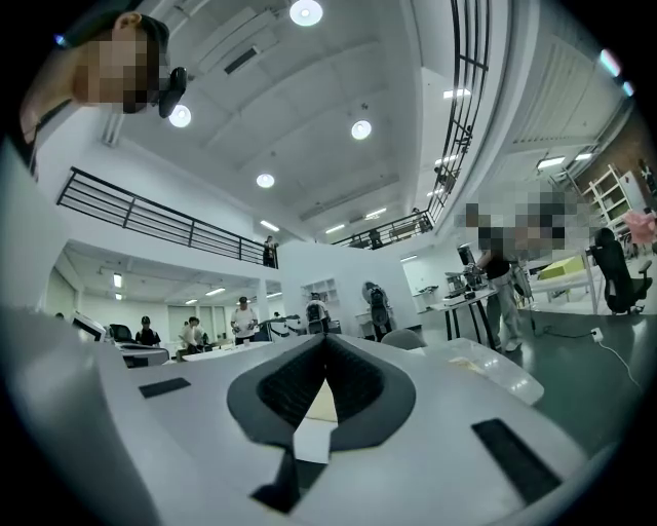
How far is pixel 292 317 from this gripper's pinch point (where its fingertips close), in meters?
4.550

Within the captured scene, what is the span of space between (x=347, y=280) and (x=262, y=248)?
357.8cm

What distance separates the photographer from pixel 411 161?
15.236 feet

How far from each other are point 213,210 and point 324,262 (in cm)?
372.5

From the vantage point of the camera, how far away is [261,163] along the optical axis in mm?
4626

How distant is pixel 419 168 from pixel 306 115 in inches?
163.43

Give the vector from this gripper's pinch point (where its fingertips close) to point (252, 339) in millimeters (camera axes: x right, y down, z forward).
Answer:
(-1750, 1810, 3028)

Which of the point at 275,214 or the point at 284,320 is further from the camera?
the point at 275,214

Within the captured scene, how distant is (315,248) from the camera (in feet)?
16.320

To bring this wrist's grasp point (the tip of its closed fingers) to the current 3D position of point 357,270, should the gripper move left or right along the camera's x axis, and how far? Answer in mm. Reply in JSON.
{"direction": "right", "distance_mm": 849}

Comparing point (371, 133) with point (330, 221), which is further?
point (330, 221)

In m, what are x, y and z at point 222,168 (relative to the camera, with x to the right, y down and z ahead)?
(-3.428, -2.921, 4.022)

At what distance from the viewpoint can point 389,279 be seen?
13.020 feet

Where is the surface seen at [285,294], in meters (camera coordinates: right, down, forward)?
(-1.418, 1.189, 5.036)

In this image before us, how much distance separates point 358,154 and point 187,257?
20.300ft

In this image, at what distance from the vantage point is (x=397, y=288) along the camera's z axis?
3.834 meters

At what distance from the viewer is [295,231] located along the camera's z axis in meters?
7.397

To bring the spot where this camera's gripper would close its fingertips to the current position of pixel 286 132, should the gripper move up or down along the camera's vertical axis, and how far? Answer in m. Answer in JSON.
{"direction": "up", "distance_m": 3.886}

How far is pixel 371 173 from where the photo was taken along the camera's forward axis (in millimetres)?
6036

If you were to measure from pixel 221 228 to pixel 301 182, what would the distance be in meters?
3.620

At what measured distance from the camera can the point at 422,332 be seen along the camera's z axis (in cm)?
303.2

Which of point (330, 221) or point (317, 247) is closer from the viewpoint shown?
point (317, 247)

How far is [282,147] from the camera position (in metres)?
4.283

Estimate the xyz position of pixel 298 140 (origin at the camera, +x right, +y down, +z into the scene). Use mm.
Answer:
(-948, -3782, 4172)

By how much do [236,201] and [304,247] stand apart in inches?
108.46

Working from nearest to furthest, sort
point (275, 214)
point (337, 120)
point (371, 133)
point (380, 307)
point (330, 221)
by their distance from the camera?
point (380, 307), point (337, 120), point (371, 133), point (275, 214), point (330, 221)

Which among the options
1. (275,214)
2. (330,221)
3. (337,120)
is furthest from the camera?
(330,221)
